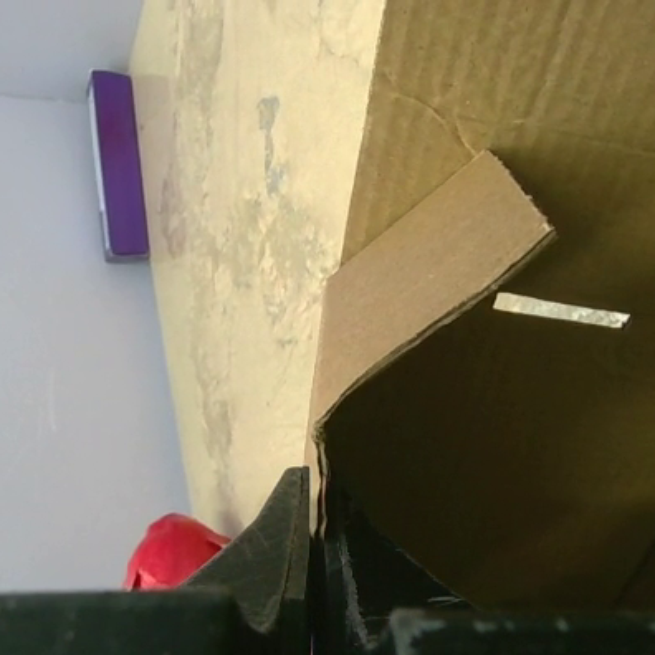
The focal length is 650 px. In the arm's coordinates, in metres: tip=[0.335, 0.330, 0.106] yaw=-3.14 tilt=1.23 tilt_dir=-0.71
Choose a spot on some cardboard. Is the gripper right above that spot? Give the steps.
Cardboard: pixel (649, 463)
Going straight down, the gripper lands at: (403, 472)
Gap right in the image ≈ 0.020 m
Gap up in the image ≈ 0.000 m
Image right, in the arm's axes = (cos(yaw), sin(yaw)) = (cos(-3.14), sin(-3.14)) = (-1.000, -0.002)
Image up, in the arm's axes = (-sin(yaw), cos(yaw)) = (0.002, -1.000)
Move = gap right × image right + gap up × image up = 0.020 × (-1.000, -0.002) + 0.000 × (0.002, -1.000) = (-0.020, 0.000) m
Goal = tip + move = (0.335, 0.330) + (-0.020, 0.000) = (0.315, 0.330) m
Distance to move = √((-0.020)² + 0.000²) = 0.02000 m
Lined up (within 0.02 m)? 0.02000 ≥ 0.02, so no
